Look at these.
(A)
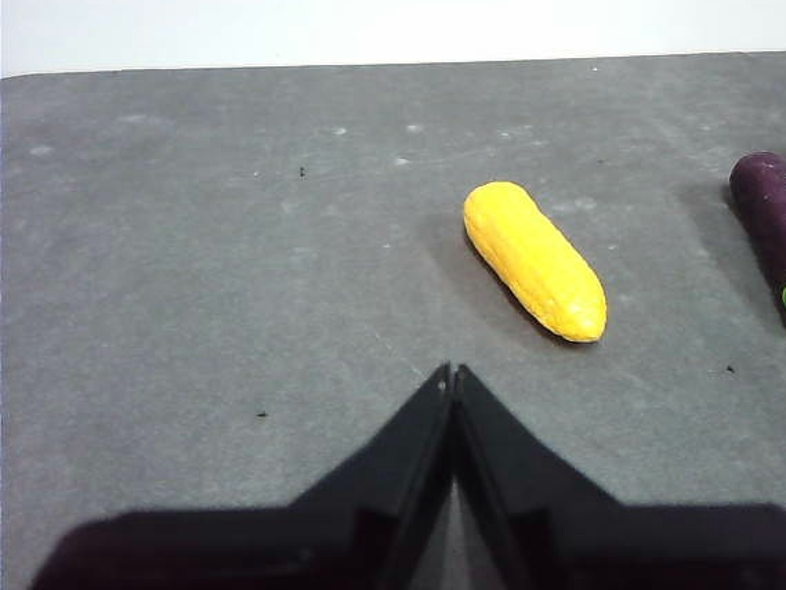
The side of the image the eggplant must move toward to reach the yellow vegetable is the left.
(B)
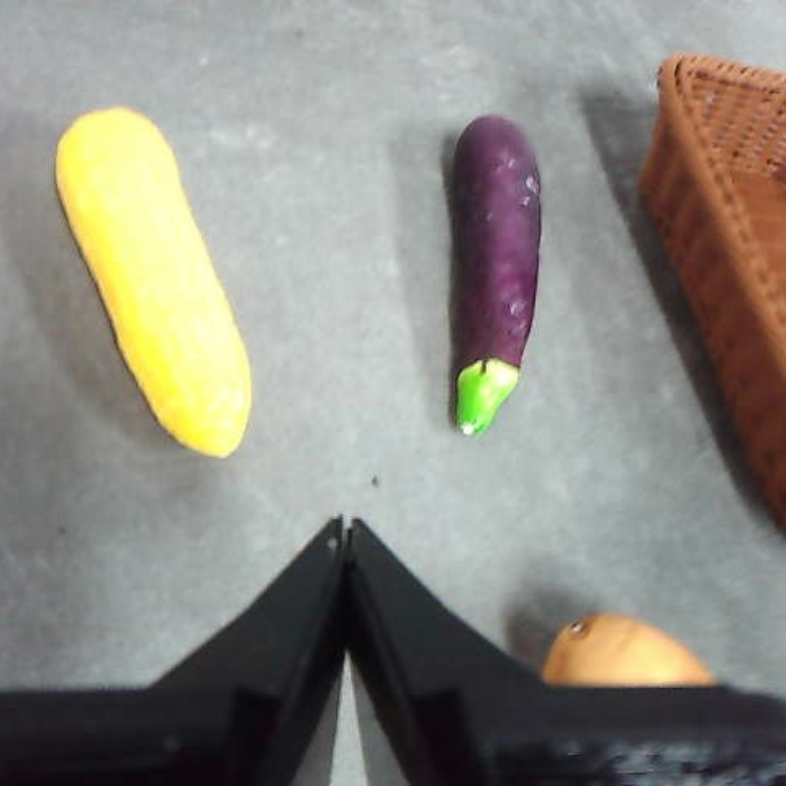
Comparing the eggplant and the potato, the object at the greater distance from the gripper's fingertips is the eggplant.
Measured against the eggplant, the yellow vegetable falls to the left in the image.
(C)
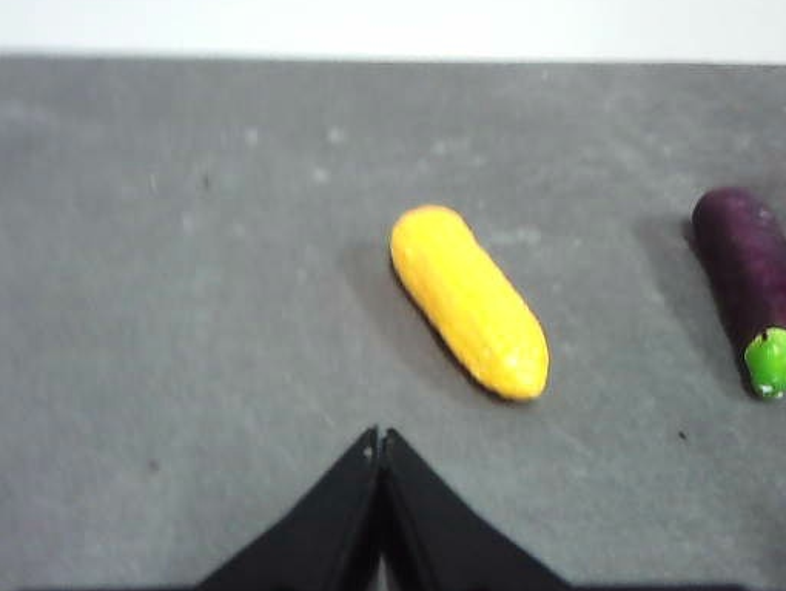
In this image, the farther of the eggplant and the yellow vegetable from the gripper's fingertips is the eggplant.
